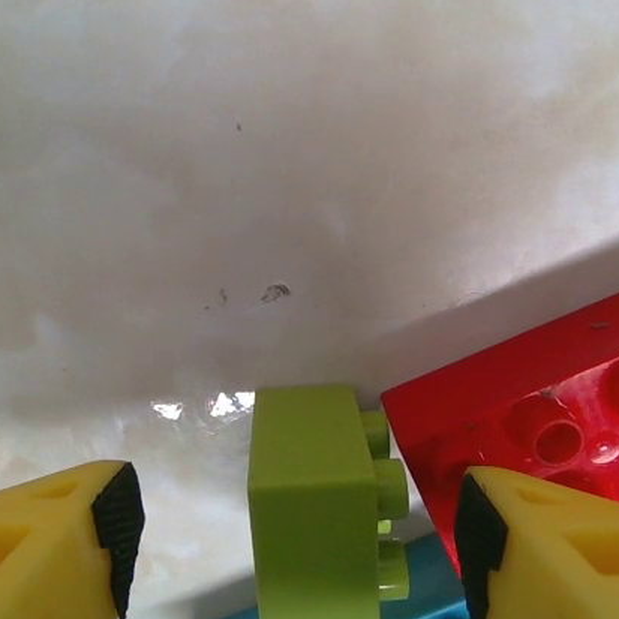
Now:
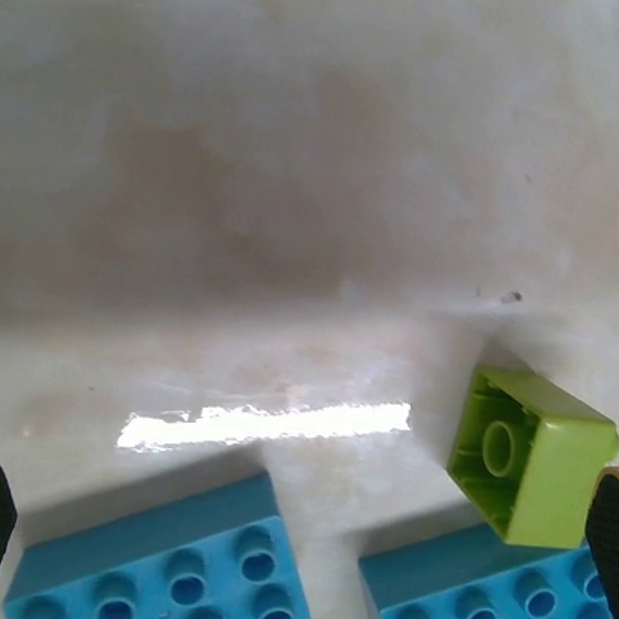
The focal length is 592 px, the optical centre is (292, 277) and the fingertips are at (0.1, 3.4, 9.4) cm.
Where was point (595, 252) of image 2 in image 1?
[376, 201]
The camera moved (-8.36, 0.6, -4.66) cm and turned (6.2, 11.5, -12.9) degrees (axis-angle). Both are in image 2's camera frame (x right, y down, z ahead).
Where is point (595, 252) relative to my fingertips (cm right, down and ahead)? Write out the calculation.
Same point in image 1: (376, 201)
Lens distortion: small
Corrected for the turn = (376, 201) rotated by (-6.2, -11.5, 12.9) degrees = (265, 273)
Disparity in x = 265 - 595 = -330 px
Pixels from centre = 265 - 292 = -27 px
Depth = (focal length * move right - pixels from centre * move ahead) / disparity = (592 * (-8.36) - (-27) * (-4.66)) / (-330) = (-4949.12 - 125.82) / (-330) = -5074.94 / (-330) = 15.4 cm
Right of the camera = (x - centre x) * depth / focal length = (595 - 292) * 15.4 / 592 = 7.9 cm
Down from the camera = (y - centre y) * depth / focal length = (252 - 277) * 15.4 / 592 = -0.7 cm
Offset = (right, down, depth) - fingertips = (7.9, -0.7, 15.4) - (0.1, 3.4, 9.4) = (7.8, -4.1, 6.0) cm
Between the fingers? no
